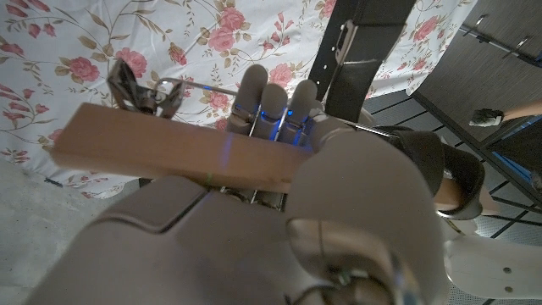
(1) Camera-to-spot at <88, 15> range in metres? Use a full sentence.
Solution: The spot at <88, 15> lies at roughly 0.330m from the camera.
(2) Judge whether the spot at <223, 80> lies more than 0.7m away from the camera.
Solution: no
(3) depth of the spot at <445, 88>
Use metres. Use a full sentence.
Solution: As far as I can tell, the spot at <445, 88> is 1.717m from the camera.
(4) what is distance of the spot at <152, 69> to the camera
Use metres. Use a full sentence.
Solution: The spot at <152, 69> has a depth from the camera of 0.396m.
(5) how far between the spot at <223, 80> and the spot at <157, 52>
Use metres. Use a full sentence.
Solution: The actual distance between the spot at <223, 80> and the spot at <157, 52> is close to 0.141m.
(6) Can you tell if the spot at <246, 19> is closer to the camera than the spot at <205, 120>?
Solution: yes
